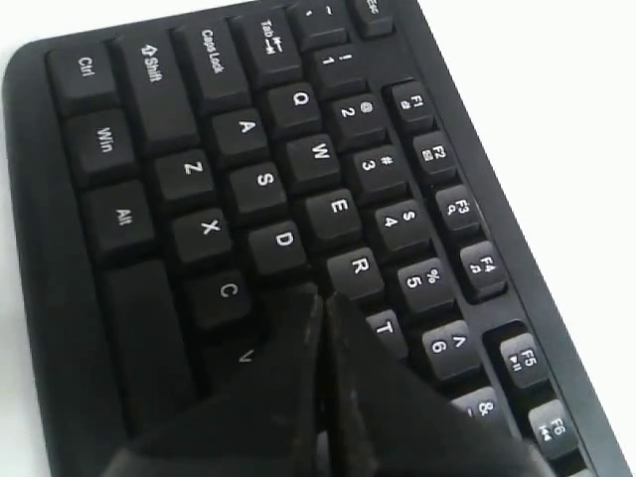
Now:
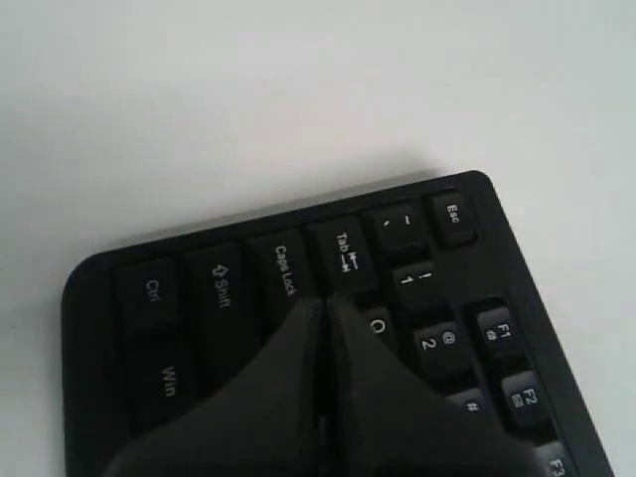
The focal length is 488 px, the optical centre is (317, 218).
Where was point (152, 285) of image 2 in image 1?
[85, 62]
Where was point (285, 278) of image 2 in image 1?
[212, 58]
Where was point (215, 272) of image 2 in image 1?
[144, 51]
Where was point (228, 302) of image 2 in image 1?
[158, 77]
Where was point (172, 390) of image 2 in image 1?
[108, 147]
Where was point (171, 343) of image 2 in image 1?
[105, 111]
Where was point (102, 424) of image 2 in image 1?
[44, 178]
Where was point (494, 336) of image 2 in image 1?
[408, 106]
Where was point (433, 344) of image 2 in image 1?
[353, 112]
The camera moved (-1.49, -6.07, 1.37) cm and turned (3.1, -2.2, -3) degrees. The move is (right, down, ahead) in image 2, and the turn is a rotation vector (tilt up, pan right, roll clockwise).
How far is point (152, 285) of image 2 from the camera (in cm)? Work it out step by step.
Match in image 1: (85, 62)
Lens distortion: small
With the camera's turn undone = (85, 62) rotated by (-3.1, 2.2, 3) degrees = (119, 82)
Parallax in y = 82 - 285 = -203 px
Pixels from centre = 82 - 218 = -136 px
Depth = (focal length * move down - pixels from centre * move ahead) / parallax = (488 * (-6.07) - (-136) * 1.37) / (-203) = (-2962.16 - (-186.32)) / (-203) = -2775.84 / (-203) = 13.7 cm
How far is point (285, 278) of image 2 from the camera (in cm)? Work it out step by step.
Match in image 1: (212, 58)
Lens distortion: small
With the camera's turn undone = (212, 58) rotated by (-3.1, 2.2, 3) degrees = (241, 83)
Parallax in y = 83 - 278 = -195 px
Pixels from centre = 83 - 218 = -135 px
Depth = (focal length * move down - pixels from centre * move ahead) / parallax = (488 * (-6.07) - (-135) * 1.37) / (-195) = (-2962.16 - (-184.95)) / (-195) = -2777.21 / (-195) = 14.2 cm
